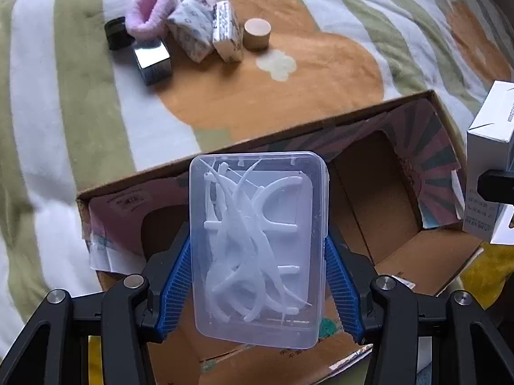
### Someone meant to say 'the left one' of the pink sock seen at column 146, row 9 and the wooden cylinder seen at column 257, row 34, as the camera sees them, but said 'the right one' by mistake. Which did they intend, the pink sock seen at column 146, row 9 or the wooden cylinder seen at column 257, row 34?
The pink sock.

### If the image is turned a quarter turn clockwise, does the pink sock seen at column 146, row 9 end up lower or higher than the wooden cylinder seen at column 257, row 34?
Higher.

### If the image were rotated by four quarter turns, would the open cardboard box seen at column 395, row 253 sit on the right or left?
Right.

